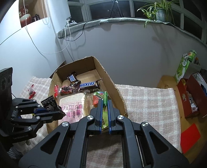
Q: Which is at a greater distance from the camera, the surface at x=143, y=29 or the cardboard box @ x=111, y=82?
A: the cardboard box @ x=111, y=82 B: the surface at x=143, y=29
A: B
Q: Which is at a greater distance from the camera, the surface at x=49, y=58 or the large pink-printed bag @ x=72, y=103?
A: the surface at x=49, y=58 B: the large pink-printed bag @ x=72, y=103
A: A
Q: Which is at a greater distance from the camera, the surface at x=74, y=77 or the surface at x=97, y=52?
A: the surface at x=97, y=52 B: the surface at x=74, y=77
A: A
